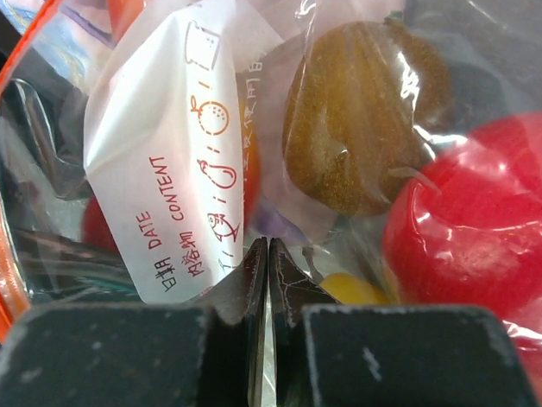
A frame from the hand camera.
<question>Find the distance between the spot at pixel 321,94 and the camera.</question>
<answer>15.1 cm</answer>
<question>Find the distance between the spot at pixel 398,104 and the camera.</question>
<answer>13.9 cm</answer>
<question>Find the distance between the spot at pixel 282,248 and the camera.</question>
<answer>12.8 cm</answer>
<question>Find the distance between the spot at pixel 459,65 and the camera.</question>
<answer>13.5 cm</answer>
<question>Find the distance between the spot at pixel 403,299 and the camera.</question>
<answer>13.0 cm</answer>
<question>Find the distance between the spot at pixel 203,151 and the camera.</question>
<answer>12.3 cm</answer>
